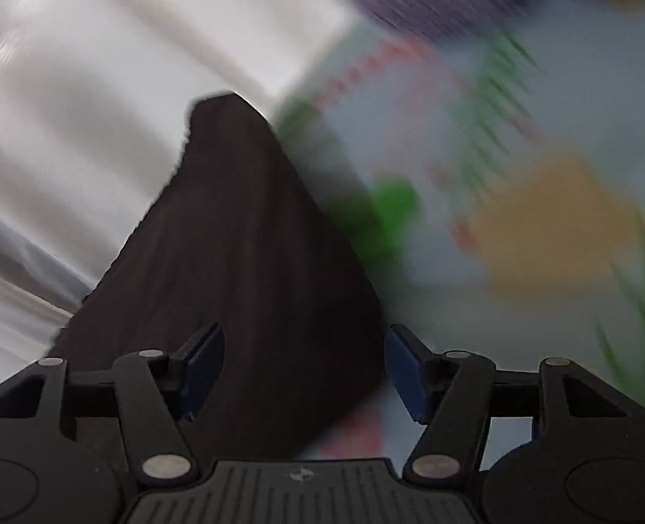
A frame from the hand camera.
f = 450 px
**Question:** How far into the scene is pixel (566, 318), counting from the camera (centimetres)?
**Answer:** 15.8 centimetres.

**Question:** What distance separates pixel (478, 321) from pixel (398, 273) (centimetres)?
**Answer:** 5.5 centimetres.

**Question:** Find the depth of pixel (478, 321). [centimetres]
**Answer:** 18.6 centimetres.

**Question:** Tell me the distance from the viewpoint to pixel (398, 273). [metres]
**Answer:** 0.229 metres.

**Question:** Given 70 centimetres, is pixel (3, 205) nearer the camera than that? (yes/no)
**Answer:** Yes.

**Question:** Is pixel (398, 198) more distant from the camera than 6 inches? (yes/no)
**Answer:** Yes.

